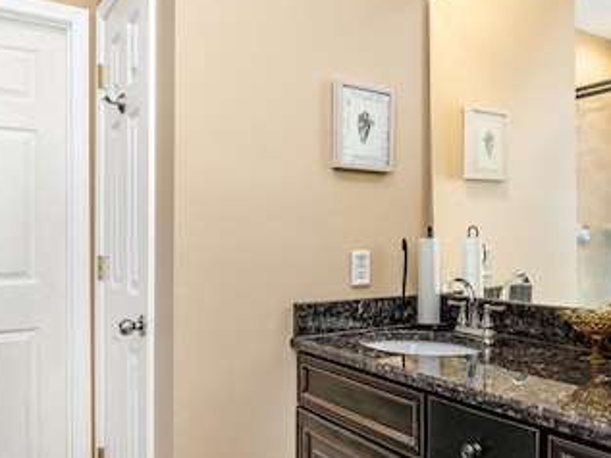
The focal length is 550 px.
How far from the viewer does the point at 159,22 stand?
1.68 meters

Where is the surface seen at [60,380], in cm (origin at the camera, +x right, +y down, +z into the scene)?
(-98, 62, 239)

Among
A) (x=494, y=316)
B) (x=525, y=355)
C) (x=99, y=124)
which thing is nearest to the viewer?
(x=525, y=355)

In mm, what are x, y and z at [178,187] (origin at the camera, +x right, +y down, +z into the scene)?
(-334, -112, 1554)

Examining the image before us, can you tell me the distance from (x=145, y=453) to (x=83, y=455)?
2.59 feet

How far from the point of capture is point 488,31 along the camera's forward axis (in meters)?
1.86

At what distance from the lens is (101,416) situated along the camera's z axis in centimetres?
234

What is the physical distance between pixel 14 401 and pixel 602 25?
249cm

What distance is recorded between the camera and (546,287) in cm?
166

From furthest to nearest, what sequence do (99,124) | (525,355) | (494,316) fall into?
(99,124) → (494,316) → (525,355)

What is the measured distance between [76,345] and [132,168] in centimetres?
89

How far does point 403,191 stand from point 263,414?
0.89 meters

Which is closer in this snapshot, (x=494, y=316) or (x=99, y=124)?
(x=494, y=316)

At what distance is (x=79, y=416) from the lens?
7.81 feet

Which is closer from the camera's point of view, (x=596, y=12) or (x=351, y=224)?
(x=596, y=12)

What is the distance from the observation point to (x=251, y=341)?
1.66 metres

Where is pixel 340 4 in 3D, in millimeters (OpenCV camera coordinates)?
(126, -749, 1840)

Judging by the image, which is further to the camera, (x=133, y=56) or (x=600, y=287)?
(x=133, y=56)

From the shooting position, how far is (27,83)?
235 centimetres

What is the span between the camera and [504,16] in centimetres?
179

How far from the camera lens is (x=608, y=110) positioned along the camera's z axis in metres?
1.47

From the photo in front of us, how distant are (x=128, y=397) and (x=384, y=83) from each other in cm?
140

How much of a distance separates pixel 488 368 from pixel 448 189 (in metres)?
0.83
